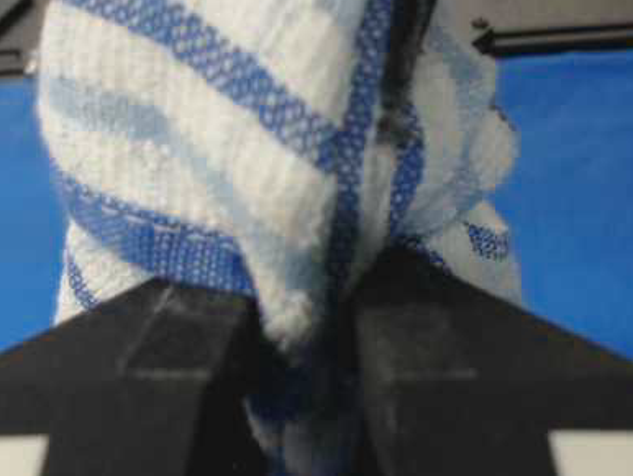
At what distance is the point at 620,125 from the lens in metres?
0.516

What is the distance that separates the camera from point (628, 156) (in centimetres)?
50.0

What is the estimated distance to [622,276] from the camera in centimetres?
44.8

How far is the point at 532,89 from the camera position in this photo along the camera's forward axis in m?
0.541

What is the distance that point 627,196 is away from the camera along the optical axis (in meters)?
0.482

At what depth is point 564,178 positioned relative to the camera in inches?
19.39

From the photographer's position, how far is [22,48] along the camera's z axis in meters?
0.613
